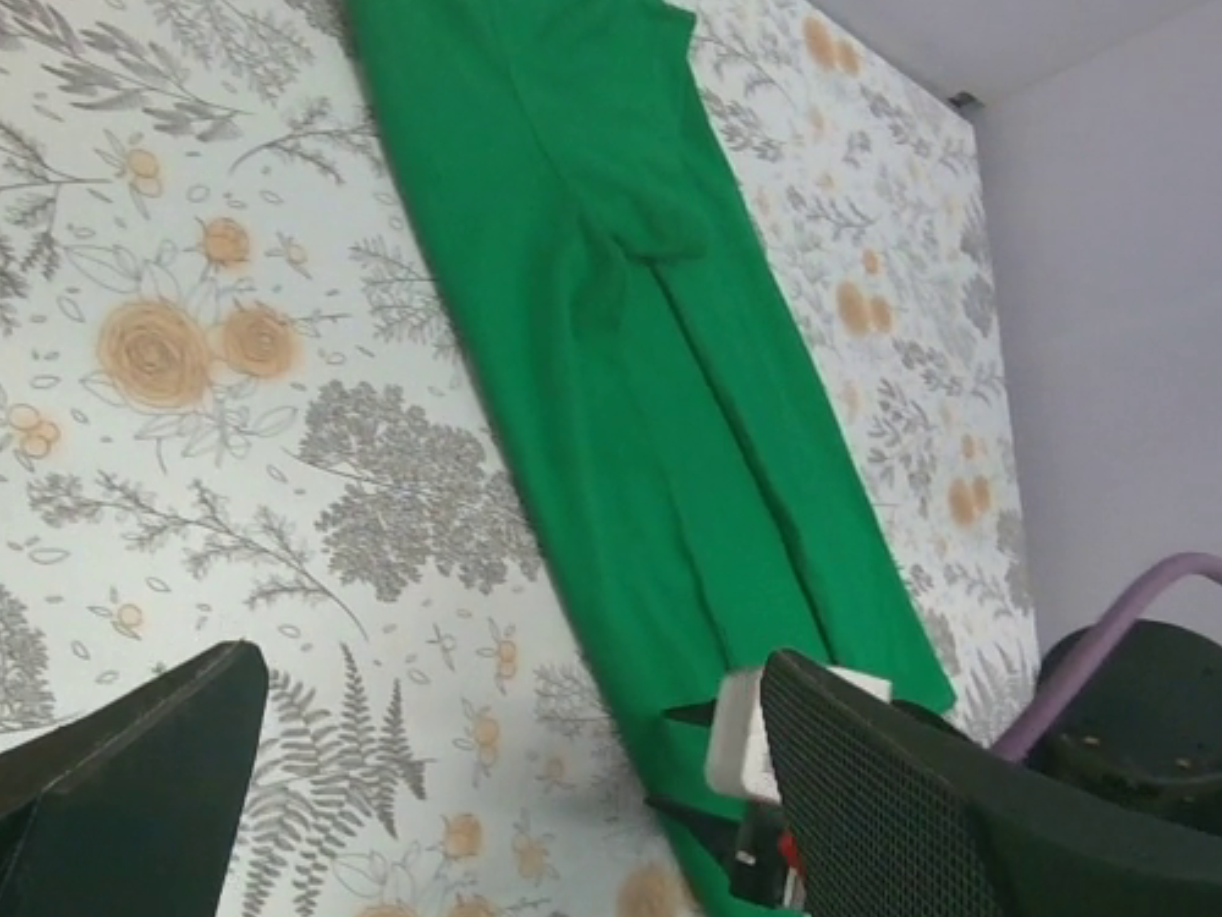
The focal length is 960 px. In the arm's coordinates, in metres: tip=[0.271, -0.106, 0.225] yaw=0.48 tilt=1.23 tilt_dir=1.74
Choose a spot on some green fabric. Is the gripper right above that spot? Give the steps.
Green fabric: pixel (656, 397)
Going straight down, the gripper lands at: (76, 722)
Gap right in the image: about 0.265 m
Gap up in the image: about 0.179 m
Image right, in the arm's axes = (cos(yaw), sin(yaw)) = (cos(0.48), sin(0.48)) = (0.887, 0.462)
Image up, in the arm's axes = (-sin(yaw), cos(yaw)) = (-0.462, 0.887)
Move = gap right * image right + gap up * image up = 0.265 * (0.887, 0.462) + 0.179 * (-0.462, 0.887) = (0.152, 0.281) m
Goal = tip + move = (0.271, -0.106) + (0.152, 0.281) = (0.423, 0.175) m
Length of the move = sqrt(0.152^2 + 0.281^2) = 0.319 m
Lined up (within 0.02 m)? 0.319 >= 0.02, so no
